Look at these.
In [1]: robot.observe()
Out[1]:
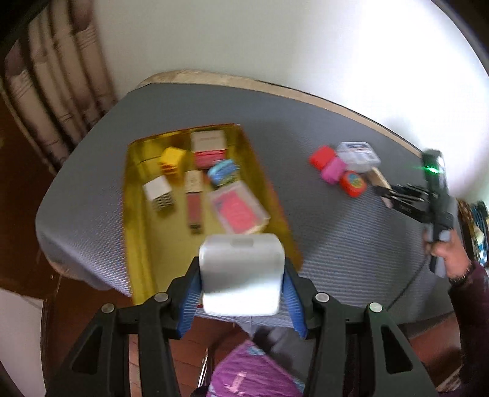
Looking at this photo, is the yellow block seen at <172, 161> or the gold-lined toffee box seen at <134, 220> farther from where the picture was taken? the yellow block
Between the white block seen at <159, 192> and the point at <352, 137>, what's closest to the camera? the white block seen at <159, 192>
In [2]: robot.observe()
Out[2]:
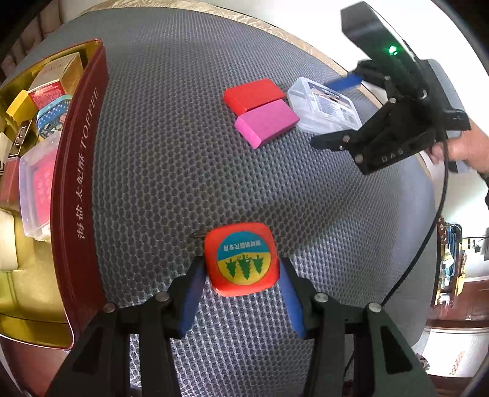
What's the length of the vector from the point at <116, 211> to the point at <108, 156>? 4.2 centimeters
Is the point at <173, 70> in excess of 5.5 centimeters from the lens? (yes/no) yes
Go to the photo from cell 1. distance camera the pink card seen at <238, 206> 24.0 centimeters
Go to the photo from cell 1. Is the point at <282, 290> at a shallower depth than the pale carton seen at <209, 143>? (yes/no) yes
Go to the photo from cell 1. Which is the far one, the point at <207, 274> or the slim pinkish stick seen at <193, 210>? the slim pinkish stick seen at <193, 210>
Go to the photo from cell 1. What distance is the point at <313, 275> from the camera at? 23.5 centimeters
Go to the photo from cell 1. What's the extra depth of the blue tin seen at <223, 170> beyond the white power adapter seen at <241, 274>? 15.1 centimeters
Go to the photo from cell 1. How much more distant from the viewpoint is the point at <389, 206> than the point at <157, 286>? 8.6 centimeters
